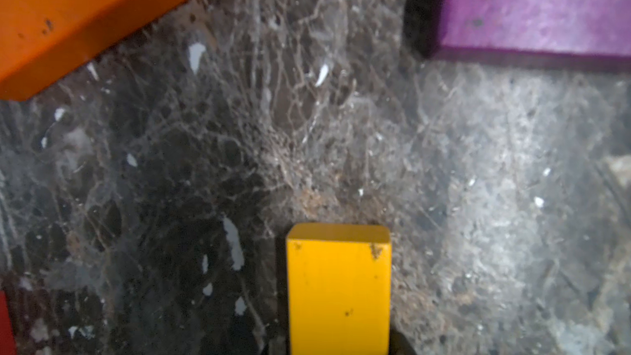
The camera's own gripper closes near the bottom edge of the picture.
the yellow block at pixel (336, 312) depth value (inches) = 3
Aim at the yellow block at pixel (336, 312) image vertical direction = up
